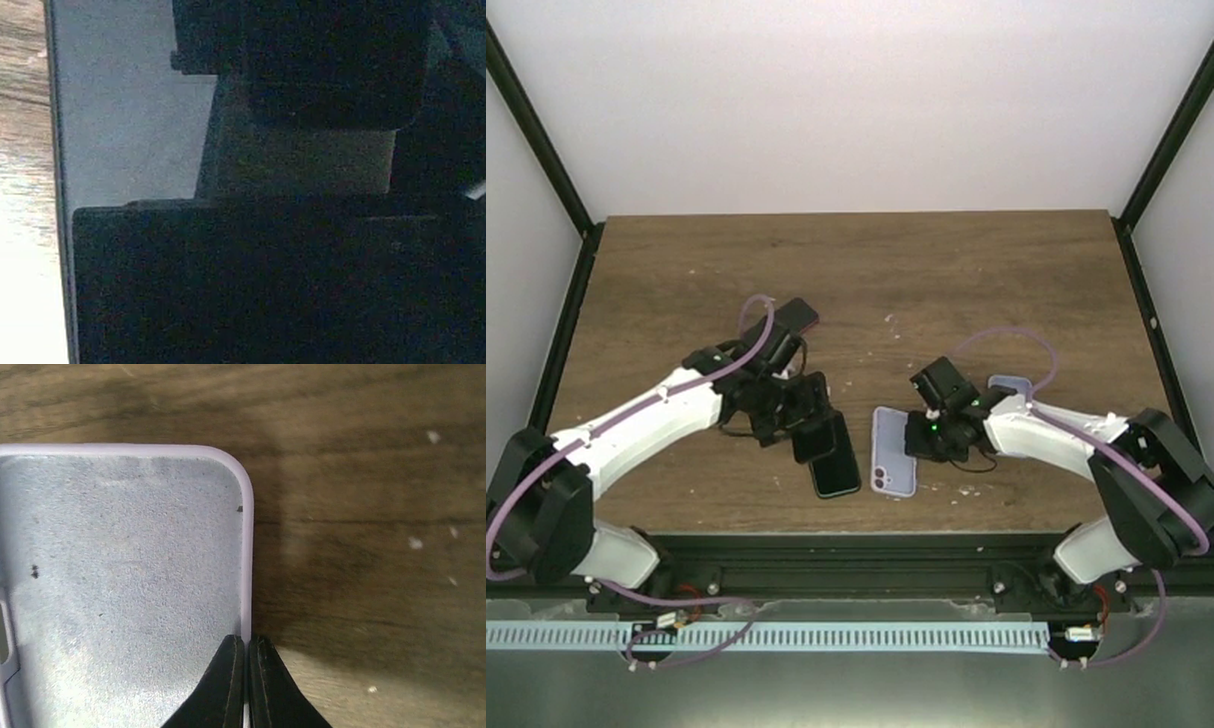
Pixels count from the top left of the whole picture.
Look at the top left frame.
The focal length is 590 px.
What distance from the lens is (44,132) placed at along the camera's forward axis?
0.513ft

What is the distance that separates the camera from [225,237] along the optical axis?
7.3cm

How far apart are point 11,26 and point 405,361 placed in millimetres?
120

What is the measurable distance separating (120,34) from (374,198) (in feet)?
0.112

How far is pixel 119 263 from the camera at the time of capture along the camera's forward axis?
0.074m

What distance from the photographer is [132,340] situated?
77 mm

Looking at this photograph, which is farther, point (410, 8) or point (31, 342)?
point (31, 342)

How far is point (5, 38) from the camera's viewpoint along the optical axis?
14.8cm

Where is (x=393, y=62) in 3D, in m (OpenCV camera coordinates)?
(0.017, -0.014, 0.066)

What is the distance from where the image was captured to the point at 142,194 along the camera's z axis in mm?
72

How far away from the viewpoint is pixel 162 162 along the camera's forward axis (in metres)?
0.071

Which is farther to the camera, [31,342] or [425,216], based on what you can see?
[31,342]

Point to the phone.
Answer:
(354, 252)

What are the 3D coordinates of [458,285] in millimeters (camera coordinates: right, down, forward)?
(28, 13, 73)

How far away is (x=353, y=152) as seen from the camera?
0.227 ft

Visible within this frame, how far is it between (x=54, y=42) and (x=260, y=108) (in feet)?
0.077
